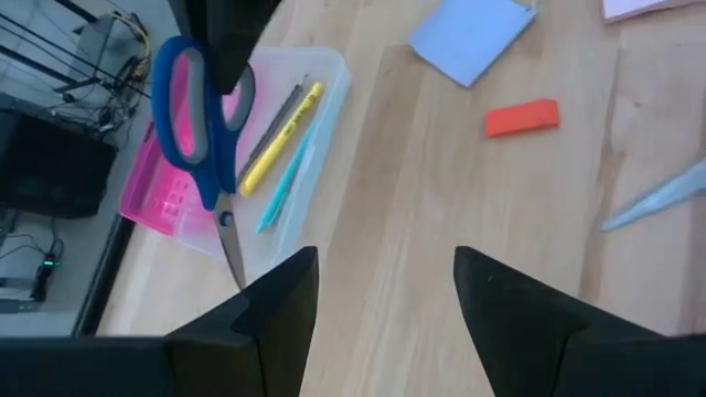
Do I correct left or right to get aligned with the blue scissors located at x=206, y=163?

left

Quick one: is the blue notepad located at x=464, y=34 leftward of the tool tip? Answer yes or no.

no

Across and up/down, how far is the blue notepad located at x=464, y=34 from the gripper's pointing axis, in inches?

right: 3.2 in, up: 3.4 in

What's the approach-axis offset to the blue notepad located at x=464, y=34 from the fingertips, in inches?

9.2 in

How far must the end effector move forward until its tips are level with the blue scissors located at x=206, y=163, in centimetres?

10.6 cm

